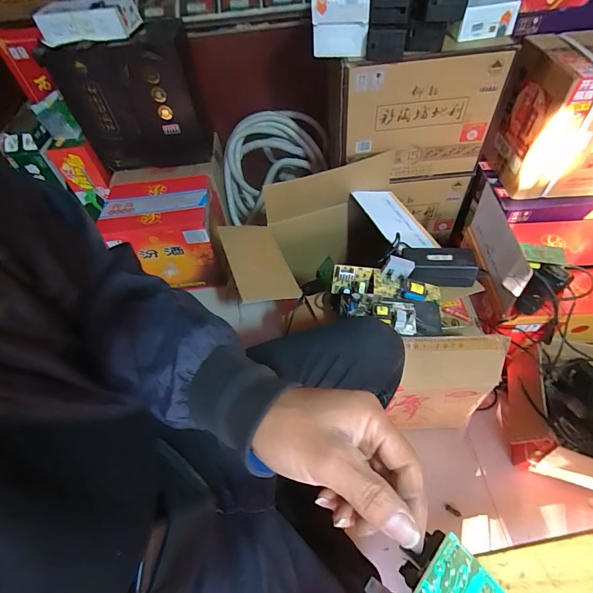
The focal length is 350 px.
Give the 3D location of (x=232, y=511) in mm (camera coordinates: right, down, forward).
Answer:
(-85, 285, 469)

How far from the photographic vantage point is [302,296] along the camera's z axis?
2.716 ft

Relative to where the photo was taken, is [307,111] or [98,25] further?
[307,111]

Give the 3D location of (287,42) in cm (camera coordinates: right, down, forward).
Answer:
(-2.6, -76.0, 105.7)

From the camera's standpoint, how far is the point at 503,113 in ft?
3.033

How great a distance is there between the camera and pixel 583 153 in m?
0.802

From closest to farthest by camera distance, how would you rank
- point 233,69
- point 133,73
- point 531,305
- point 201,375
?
1. point 201,375
2. point 531,305
3. point 133,73
4. point 233,69

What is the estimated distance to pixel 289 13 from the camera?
1.017 m

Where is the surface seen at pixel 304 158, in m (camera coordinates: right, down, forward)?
(0.027, -0.491, 1.257)

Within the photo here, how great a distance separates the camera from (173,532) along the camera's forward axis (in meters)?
0.350

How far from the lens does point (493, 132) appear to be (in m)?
0.974

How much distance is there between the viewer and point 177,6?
101.6cm

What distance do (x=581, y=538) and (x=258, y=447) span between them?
0.307 meters

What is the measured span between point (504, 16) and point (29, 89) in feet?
4.488

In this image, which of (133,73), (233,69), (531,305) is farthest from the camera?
(233,69)

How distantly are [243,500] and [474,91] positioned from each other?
96.7 centimetres

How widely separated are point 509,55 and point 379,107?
0.289m

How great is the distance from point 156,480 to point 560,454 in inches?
29.01

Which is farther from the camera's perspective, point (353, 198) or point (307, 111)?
point (307, 111)

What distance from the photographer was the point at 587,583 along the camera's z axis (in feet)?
0.957

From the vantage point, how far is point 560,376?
85.6cm

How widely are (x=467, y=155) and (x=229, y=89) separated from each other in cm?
76.4

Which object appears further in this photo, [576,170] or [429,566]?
[576,170]
